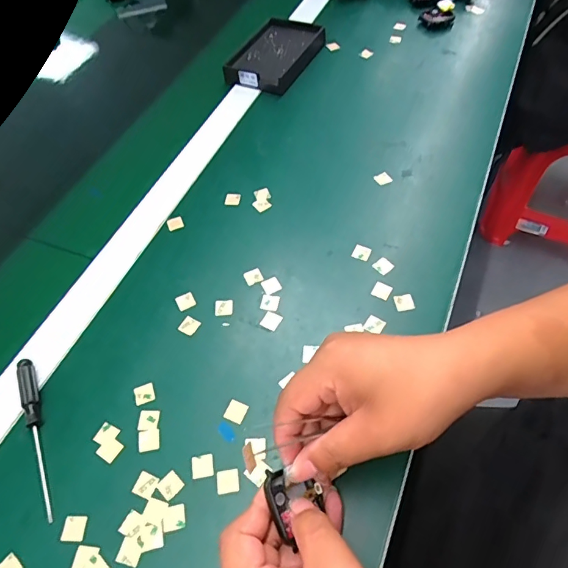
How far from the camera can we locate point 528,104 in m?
0.916

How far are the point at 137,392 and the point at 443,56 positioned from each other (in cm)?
58.0

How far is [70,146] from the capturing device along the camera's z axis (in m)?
2.278

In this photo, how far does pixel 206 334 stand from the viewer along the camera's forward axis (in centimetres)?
39.8

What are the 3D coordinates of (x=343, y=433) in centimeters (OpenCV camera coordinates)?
(3.6, 8.9, 26.8)

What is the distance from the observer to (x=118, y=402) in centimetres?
36.6

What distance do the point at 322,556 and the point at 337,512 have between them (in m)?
0.062

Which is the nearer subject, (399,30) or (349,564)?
(349,564)

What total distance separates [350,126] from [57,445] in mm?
445

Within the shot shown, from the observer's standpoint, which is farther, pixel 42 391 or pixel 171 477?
pixel 42 391

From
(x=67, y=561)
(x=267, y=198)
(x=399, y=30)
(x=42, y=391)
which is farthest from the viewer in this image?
(x=399, y=30)

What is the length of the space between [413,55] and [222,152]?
0.314 m

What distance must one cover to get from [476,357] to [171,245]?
0.305 m

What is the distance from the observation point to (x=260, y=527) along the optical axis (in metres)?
0.265

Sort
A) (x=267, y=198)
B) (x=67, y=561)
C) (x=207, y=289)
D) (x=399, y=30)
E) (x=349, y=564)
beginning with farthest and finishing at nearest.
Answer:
(x=399, y=30)
(x=267, y=198)
(x=207, y=289)
(x=67, y=561)
(x=349, y=564)

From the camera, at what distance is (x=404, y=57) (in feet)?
2.047

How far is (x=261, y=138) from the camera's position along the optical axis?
54.0 cm

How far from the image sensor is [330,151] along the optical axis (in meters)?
0.518

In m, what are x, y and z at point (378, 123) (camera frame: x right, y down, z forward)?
(0.112, -0.189, 0.528)

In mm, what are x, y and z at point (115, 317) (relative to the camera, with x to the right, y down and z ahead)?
(-151, 30, 404)

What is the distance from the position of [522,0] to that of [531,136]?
1.148 ft

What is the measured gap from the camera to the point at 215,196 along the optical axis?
1.613 ft

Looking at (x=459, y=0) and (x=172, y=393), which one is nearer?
(x=172, y=393)
